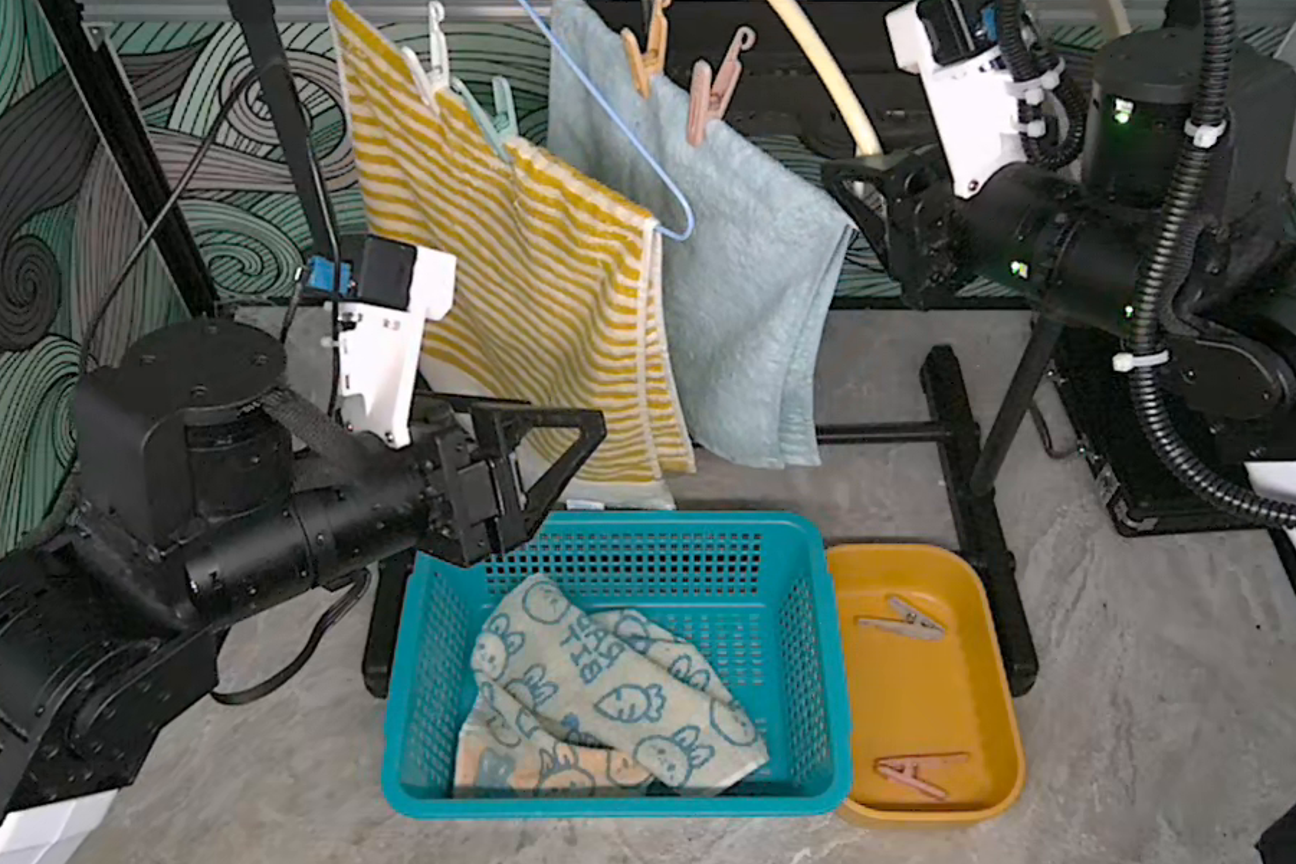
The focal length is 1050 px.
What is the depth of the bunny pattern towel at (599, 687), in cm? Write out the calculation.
Real span ≈ 22.0 cm
Edge pixels: (471, 687), (727, 687)
Span in pixels = 727 − 471 = 256 px
Depth = focal length × real span / span in pixels = 1050 × 22.0 / 256 = 90.2 cm
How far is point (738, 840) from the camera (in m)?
0.85
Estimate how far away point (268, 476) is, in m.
0.39
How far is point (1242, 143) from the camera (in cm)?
37.0
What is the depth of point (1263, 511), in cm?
38.6
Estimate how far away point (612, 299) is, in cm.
66.2
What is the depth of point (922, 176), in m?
0.50
